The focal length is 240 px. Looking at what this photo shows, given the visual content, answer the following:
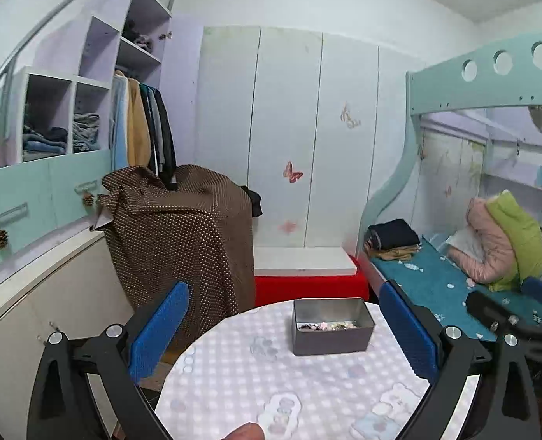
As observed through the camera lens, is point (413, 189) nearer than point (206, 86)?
No

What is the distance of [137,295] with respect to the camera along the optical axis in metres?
0.859

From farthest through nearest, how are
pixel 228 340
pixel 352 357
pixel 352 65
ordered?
1. pixel 352 65
2. pixel 228 340
3. pixel 352 357

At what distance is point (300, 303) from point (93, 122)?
3.411 feet

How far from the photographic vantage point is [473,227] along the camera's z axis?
111.0 centimetres

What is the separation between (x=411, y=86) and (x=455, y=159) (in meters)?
0.662

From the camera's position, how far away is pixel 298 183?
146.4 centimetres

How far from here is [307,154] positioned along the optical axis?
1409 millimetres

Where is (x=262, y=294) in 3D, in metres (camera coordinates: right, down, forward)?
(-0.048, 0.414, 1.287)

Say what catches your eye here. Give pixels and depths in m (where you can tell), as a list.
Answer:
- checked cloth (284, 384): 0.321 m
- teal mattress (439, 290): 0.953 m
- white cabinet (31, 314)
- grey metal tin (331, 327)

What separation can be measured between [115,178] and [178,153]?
1.888 feet

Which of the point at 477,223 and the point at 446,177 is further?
the point at 446,177

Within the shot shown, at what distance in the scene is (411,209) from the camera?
1.499 meters

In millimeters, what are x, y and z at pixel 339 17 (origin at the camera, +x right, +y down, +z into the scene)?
(435, -1345, 1108)

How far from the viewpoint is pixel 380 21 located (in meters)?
1.099

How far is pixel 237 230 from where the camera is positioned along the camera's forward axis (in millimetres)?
965

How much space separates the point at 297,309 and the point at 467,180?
1865mm

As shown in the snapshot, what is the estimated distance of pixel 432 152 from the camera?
4.506ft
